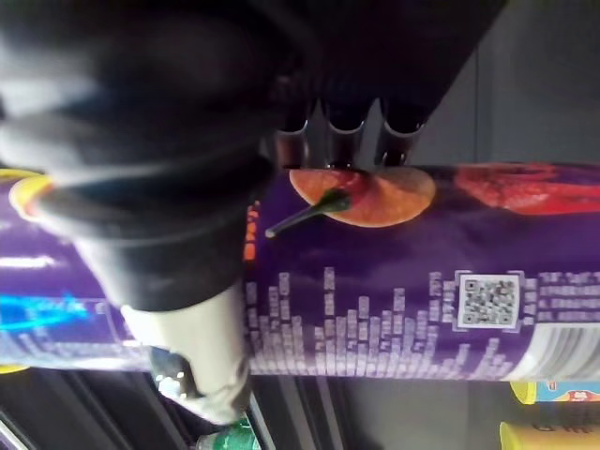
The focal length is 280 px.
Query: Which one is deeper in the image, pixel 411,300 or pixel 437,19?
Result: Pixel 411,300.
Query: Give a pixel on the purple can, and its distance along the optical axis in centimeters.
Result: 394,273, 8 cm
Query: I need the actual distance from pixel 323,178 to pixel 372,82, not the on-screen one. Roughly is fine.
Result: 3 cm.
